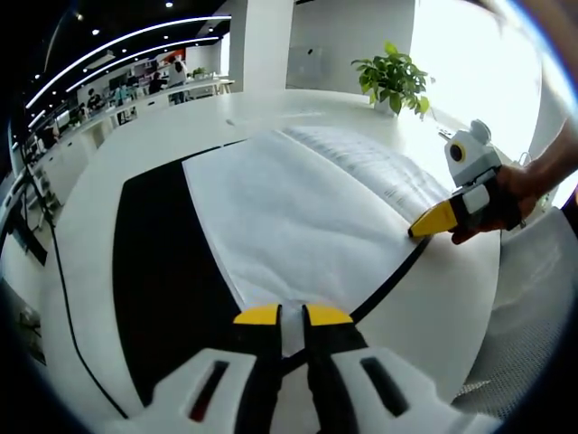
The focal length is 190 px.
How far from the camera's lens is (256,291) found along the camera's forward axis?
0.426 ft

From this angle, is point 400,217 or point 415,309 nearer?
point 415,309

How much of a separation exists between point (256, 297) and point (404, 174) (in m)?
0.277

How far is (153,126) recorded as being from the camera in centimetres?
44.5

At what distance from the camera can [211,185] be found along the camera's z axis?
216 mm

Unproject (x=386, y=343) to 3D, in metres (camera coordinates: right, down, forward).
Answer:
(0.069, 0.092, 0.104)

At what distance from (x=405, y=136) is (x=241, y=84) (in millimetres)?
2610

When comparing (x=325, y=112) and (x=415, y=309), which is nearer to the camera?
(x=415, y=309)

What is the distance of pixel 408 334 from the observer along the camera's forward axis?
107 millimetres

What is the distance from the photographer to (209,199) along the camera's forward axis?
0.199 meters

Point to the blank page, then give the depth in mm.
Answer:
(298, 218), 183 mm

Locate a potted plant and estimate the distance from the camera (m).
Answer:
(395, 79), 0.556 m

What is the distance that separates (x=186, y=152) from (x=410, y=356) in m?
0.403

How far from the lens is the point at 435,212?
138mm

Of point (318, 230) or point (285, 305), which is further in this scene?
point (318, 230)

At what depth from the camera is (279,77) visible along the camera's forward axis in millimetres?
2386

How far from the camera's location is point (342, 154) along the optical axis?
27.9 cm

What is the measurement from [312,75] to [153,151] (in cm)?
328.8

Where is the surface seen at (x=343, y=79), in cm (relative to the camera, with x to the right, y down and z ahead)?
(78.7, -209.1, 225.7)
